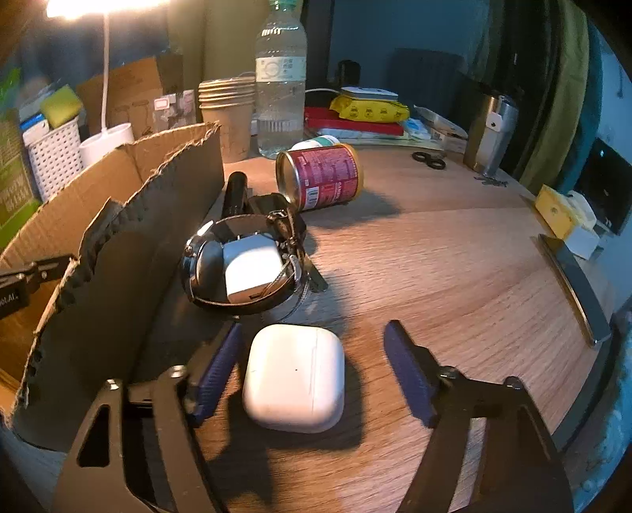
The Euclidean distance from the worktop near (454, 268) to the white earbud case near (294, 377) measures 6.2 inches.
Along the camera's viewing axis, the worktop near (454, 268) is 7.0 inches out.
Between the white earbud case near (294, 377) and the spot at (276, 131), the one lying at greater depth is the spot at (276, 131).
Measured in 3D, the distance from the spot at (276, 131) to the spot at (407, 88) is 21.8 inches.
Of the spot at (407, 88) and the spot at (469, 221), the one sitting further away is the spot at (407, 88).
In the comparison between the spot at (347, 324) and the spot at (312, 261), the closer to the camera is the spot at (347, 324).
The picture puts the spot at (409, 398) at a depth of 2.9 inches.
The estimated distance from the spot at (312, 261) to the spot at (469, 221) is 7.5 inches.
